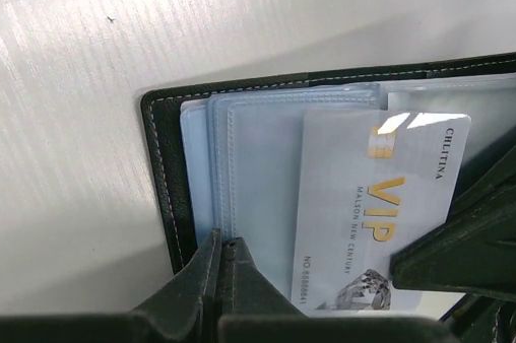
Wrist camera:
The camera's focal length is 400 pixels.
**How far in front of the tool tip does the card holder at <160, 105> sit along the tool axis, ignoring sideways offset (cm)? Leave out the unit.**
2.7

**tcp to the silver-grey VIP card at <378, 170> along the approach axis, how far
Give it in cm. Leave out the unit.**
1.2

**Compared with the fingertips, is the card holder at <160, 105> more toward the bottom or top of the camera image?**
top

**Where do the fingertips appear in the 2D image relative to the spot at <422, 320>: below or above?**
above

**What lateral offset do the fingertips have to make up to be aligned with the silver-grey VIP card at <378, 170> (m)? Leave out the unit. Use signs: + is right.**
+0.051

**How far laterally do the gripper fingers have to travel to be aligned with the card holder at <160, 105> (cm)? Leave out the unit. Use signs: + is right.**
-2.2

